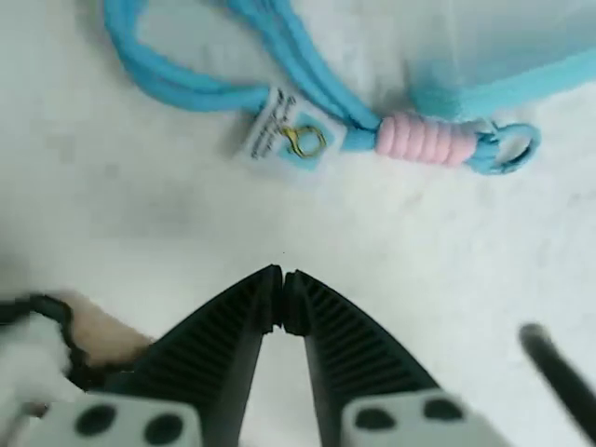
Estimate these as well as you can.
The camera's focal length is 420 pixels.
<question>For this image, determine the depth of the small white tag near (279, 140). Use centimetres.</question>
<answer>15.7 cm.</answer>
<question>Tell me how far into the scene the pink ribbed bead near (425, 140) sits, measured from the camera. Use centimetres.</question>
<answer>The depth is 15.6 cm.</answer>
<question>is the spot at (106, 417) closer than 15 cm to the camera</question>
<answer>yes</answer>
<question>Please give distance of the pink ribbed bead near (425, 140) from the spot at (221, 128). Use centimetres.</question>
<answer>My estimate is 7.6 cm.</answer>
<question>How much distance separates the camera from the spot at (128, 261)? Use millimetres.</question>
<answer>I'd say 187 mm.</answer>
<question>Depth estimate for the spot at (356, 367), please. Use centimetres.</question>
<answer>It's 9.1 cm away.</answer>
